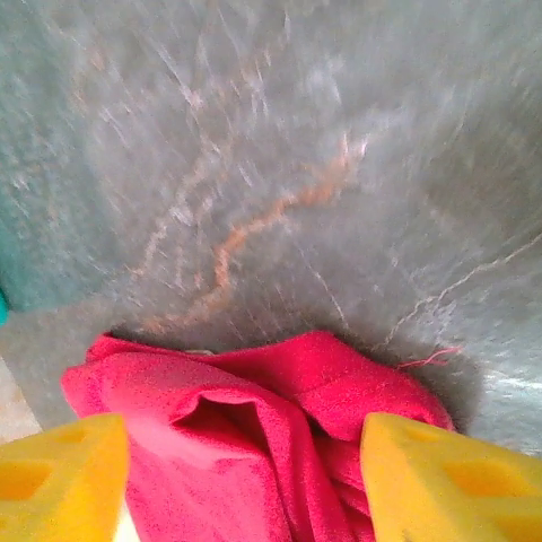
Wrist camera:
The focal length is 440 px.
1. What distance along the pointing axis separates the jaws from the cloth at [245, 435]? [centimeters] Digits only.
4
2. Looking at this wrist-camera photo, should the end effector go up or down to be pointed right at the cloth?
down
